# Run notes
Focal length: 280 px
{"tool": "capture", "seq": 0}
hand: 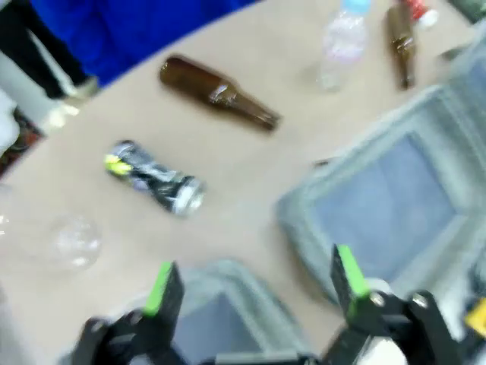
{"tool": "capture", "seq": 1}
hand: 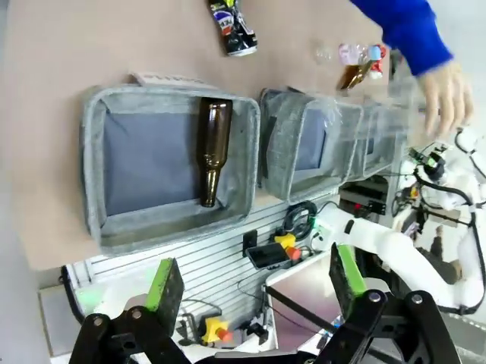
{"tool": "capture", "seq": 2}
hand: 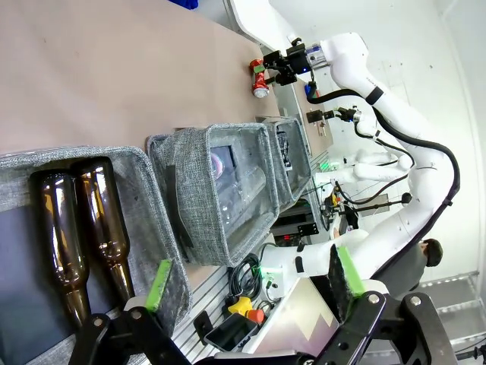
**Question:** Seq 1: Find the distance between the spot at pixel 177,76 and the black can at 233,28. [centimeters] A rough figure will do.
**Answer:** Around 13 centimeters.

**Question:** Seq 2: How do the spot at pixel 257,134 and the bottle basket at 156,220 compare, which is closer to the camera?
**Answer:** That would be the bottle basket at 156,220.

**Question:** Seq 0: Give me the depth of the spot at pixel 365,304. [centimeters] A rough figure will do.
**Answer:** Approximately 9 centimeters.

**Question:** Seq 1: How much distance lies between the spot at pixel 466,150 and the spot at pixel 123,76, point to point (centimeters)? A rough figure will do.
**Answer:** About 211 centimeters, straight-line.

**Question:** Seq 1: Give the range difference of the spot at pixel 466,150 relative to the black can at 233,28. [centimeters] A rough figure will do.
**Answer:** by 109 centimeters

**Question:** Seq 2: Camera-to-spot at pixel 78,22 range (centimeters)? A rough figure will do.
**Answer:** About 31 centimeters from the camera.

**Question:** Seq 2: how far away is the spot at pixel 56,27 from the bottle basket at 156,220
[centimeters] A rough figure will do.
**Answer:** Looks like 31 centimeters.

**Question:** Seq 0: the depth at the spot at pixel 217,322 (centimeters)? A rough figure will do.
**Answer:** I'd estimate 32 centimeters.

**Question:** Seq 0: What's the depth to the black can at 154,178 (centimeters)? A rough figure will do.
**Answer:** The camera is 33 centimeters from the black can at 154,178.

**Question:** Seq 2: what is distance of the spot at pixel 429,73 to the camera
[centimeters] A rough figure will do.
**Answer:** That's 265 centimeters.

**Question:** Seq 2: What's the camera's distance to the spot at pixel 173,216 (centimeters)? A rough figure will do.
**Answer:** 40 centimeters from the camera.

